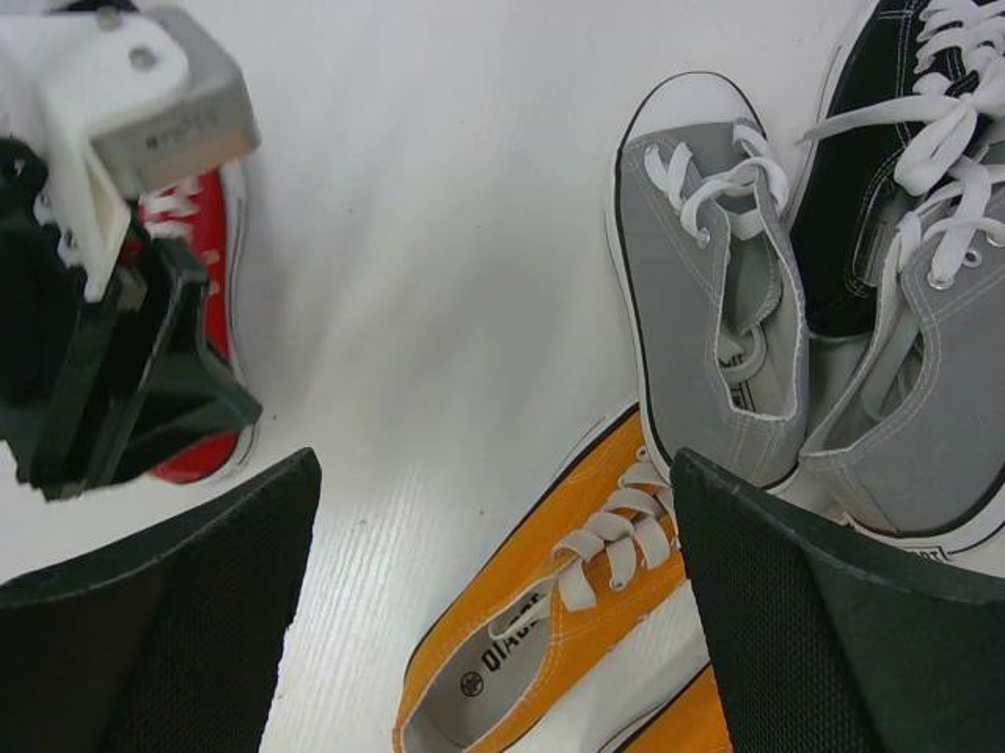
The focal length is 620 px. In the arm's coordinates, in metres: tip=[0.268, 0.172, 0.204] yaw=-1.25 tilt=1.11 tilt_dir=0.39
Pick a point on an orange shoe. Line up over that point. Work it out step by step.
Orange shoe: pixel (562, 589)
Where the gripper would land: (540, 497)
Offset right in the image ≈ 0.011 m
Offset up in the image ≈ -0.040 m
Image right, in the arm's axes = (cos(yaw), sin(yaw)) = (cos(-1.25), sin(-1.25)) = (0.315, -0.949)
Image up, in the arm's axes = (-sin(yaw), cos(yaw)) = (0.949, 0.315)
Move = offset right × image right + offset up × image up = 0.011 × (0.315, -0.949) + (-0.040) × (0.949, 0.315) = (-0.034, -0.023) m
Goal = tip + move = (0.268, 0.172) + (-0.034, -0.023) = (0.234, 0.149) m
Length of the move = √((-0.034)² + (-0.023)²) = 0.041 m
Lined up to begin with (within 0.02 m)? 0.041 ≥ 0.02, so no
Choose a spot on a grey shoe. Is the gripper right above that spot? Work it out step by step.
Grey shoe: pixel (699, 239)
Where the gripper would land: (540, 497)
Offset right in the image ≈ 0.076 m
Offset up in the image ≈ 0.106 m
Image right, in the arm's axes = (cos(yaw), sin(yaw)) = (cos(-1.25), sin(-1.25)) = (0.315, -0.949)
Image up, in the arm's axes = (-sin(yaw), cos(yaw)) = (0.949, 0.315)
Move = offset right × image right + offset up × image up = 0.076 × (0.315, -0.949) + 0.106 × (0.949, 0.315) = (0.125, -0.039) m
Goal = tip + move = (0.268, 0.172) + (0.125, -0.039) = (0.393, 0.133) m
Length of the move = √(0.125² + (-0.039)²) = 0.131 m
Lined up (within 0.02 m)? 0.131 ≥ 0.02, so no
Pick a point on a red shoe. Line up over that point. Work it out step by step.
Red shoe: pixel (200, 210)
Where the gripper would land: (540, 497)
Offset right in the image ≈ -0.204 m
Offset up in the image ≈ 0.175 m
Image right, in the arm's axes = (cos(yaw), sin(yaw)) = (cos(-1.25), sin(-1.25)) = (0.315, -0.949)
Image up, in the arm's axes = (-sin(yaw), cos(yaw)) = (0.949, 0.315)
Move = offset right × image right + offset up × image up = -0.204 × (0.315, -0.949) + 0.175 × (0.949, 0.315) = (0.102, 0.249) m
Goal = tip + move = (0.268, 0.172) + (0.102, 0.249) = (0.370, 0.421) m
Length of the move = √(0.102² + 0.249²) = 0.269 m
Lined up to begin with (within 0.02 m)? 0.269 ≥ 0.02, so no
